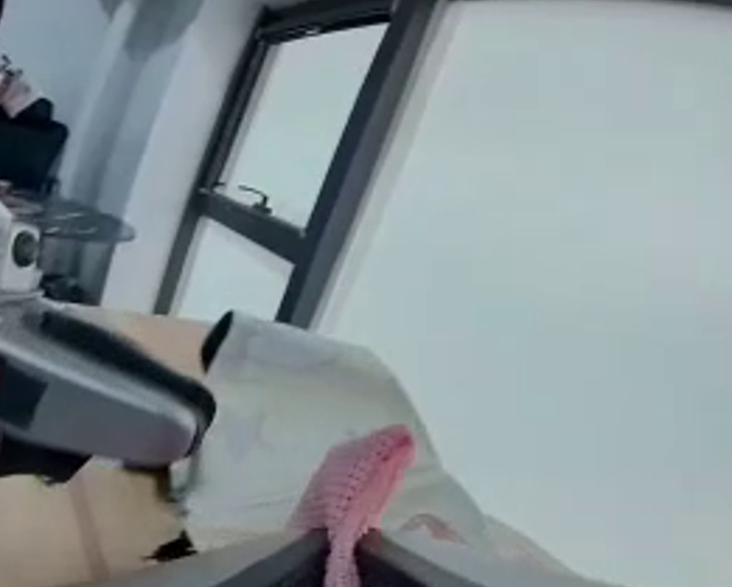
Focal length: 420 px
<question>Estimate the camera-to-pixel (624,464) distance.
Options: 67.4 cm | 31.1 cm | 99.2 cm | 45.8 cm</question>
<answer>67.4 cm</answer>
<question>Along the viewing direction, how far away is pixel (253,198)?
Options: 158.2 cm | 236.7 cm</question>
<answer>158.2 cm</answer>
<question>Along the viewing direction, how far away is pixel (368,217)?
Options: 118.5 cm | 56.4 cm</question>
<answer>118.5 cm</answer>
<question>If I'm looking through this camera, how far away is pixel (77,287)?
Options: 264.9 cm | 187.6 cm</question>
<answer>187.6 cm</answer>
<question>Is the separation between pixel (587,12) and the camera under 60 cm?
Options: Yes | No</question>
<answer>No</answer>
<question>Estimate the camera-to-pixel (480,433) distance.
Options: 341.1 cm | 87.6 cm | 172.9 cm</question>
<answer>87.6 cm</answer>
